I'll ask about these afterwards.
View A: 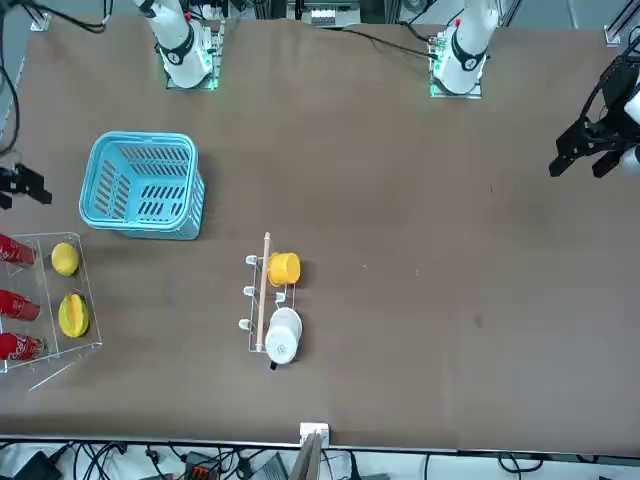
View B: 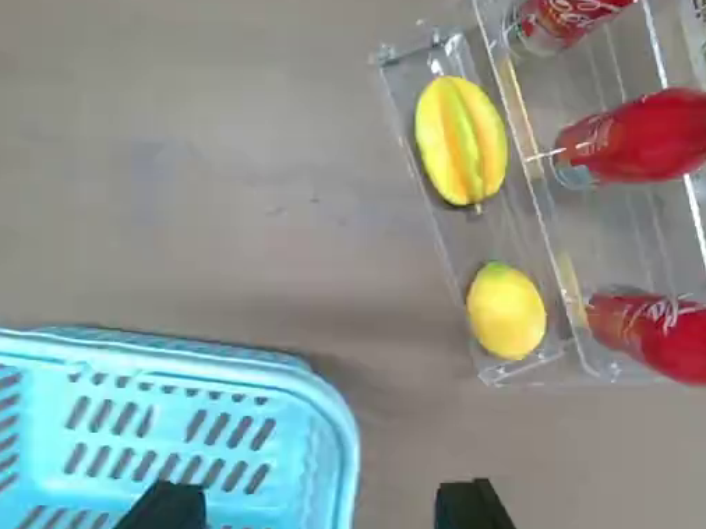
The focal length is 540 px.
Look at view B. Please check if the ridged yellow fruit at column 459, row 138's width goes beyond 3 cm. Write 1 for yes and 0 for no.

1

